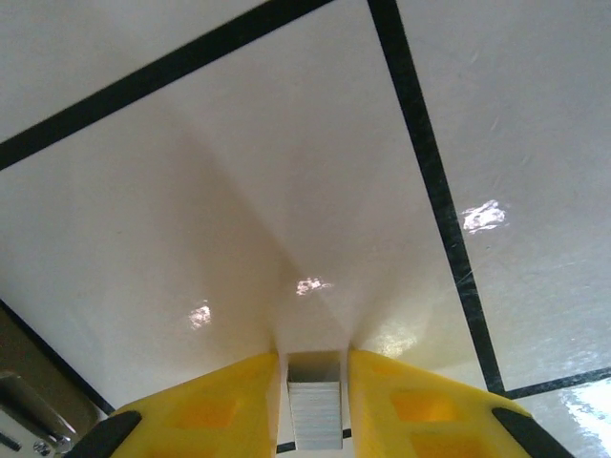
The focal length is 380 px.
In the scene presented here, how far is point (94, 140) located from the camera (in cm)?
6.7

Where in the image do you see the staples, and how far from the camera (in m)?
(315, 415), 0.094 m

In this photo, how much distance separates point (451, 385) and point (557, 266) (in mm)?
33

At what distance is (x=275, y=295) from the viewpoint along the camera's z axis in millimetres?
83

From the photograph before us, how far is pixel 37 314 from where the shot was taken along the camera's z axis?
0.288 ft

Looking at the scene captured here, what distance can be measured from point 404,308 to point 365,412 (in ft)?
0.081

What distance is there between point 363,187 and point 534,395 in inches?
2.91

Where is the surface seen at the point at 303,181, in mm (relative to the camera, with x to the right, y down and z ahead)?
(0, -9, 70)

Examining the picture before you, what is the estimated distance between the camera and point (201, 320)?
87 millimetres

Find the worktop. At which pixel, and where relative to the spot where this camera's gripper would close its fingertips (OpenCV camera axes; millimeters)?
[286,191], offset (-6, -42, -22)

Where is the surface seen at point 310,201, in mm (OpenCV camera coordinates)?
(1, -6, 72)

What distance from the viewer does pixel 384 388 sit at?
70 mm

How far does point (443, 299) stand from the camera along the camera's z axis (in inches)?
3.22

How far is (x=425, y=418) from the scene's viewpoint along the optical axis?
7.2 cm

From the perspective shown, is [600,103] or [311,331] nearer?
[600,103]

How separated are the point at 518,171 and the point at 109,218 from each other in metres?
0.078

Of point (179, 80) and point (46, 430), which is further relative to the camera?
point (46, 430)

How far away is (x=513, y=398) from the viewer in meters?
0.096
